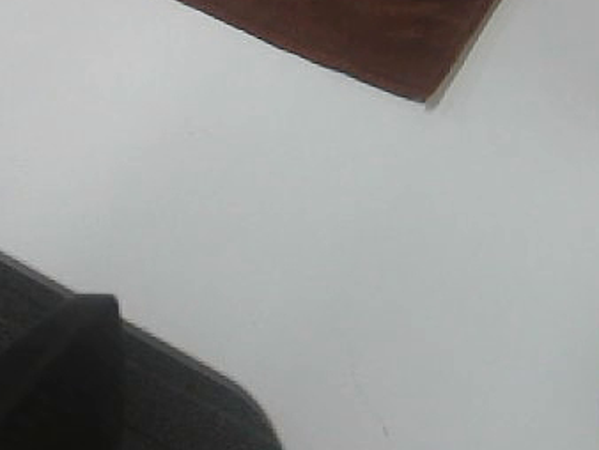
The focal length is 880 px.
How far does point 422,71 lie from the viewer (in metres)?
0.425

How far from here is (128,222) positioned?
1.304ft

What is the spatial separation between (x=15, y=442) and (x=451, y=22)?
38.3cm

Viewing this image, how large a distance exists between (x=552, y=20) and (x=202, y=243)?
0.684ft

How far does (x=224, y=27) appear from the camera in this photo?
0.446m

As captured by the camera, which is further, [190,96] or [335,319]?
[190,96]

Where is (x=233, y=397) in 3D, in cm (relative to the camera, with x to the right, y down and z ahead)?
(-2.6, 6.8, 36.6)

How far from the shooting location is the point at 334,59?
0.432 metres

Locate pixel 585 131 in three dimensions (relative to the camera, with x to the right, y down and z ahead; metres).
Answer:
(0.134, -0.043, 0.404)

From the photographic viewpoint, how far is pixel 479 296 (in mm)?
370

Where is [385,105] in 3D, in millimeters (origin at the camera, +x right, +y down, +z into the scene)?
(41, -57, 418)

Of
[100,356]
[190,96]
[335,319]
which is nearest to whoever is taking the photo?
[100,356]

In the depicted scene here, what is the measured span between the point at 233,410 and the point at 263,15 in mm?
197

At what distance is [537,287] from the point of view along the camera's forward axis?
0.370 metres

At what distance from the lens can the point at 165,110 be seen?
1.392 feet

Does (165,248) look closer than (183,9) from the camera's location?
Yes

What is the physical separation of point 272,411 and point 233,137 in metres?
0.129

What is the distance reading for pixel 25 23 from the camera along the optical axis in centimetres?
45.4

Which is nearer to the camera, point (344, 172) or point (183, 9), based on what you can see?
point (344, 172)

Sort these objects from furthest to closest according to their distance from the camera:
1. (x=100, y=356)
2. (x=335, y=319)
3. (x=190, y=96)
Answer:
(x=190, y=96), (x=335, y=319), (x=100, y=356)

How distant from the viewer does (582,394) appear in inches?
13.75

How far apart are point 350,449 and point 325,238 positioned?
0.292 ft

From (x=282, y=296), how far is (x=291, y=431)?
0.180ft
